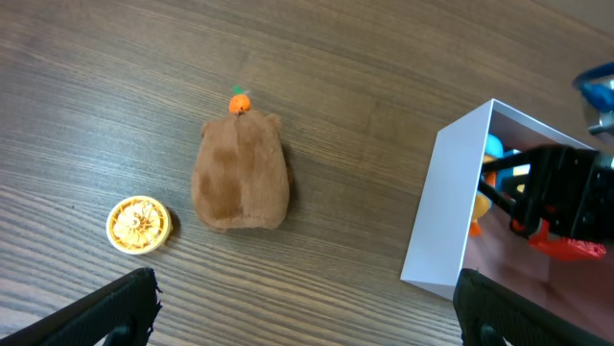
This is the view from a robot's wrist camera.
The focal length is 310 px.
Pulling the small yellow disc @ column 139, row 226 toward the side edge of the photo it's farthest from: left or right? Answer in JSON.
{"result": "right"}
A pointer held at the small yellow disc @ column 139, row 226 should indicate the brown plush toy @ column 240, row 176. Which way in the image does it aim horizontally, right or left? Answer in JSON.
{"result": "right"}
